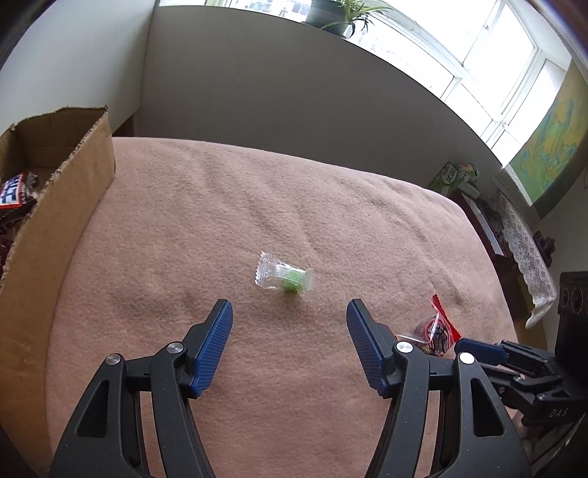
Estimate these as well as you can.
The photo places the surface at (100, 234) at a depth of 4.7 inches.
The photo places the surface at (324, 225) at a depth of 7.7 inches.
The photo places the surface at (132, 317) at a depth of 4.2 inches.
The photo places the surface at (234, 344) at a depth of 4.8 inches.
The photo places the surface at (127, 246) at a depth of 4.9 inches.
